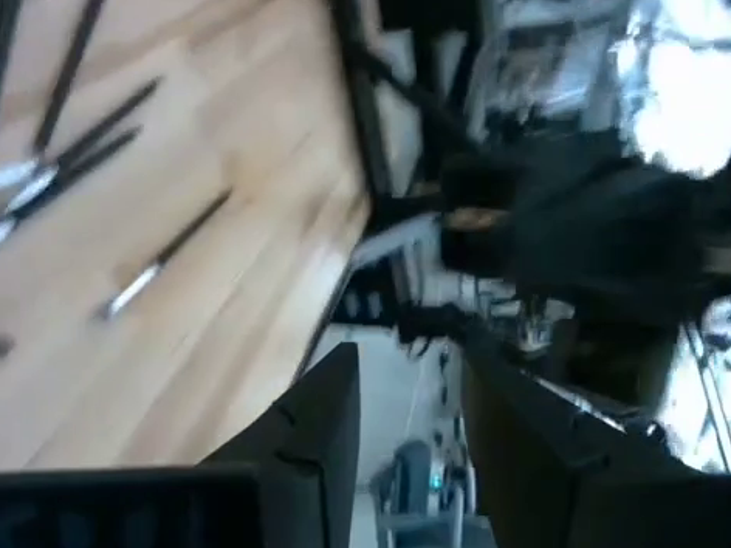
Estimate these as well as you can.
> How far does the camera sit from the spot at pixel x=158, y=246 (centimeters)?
32.4 centimeters
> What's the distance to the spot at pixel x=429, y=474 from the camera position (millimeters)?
2455 millimeters
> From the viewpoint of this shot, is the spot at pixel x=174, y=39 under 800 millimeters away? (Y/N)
Y
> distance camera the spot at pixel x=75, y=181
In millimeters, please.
265 millimeters
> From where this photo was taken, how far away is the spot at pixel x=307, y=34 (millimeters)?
521 millimeters
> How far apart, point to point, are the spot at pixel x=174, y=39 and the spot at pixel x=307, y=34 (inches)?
8.6 inches
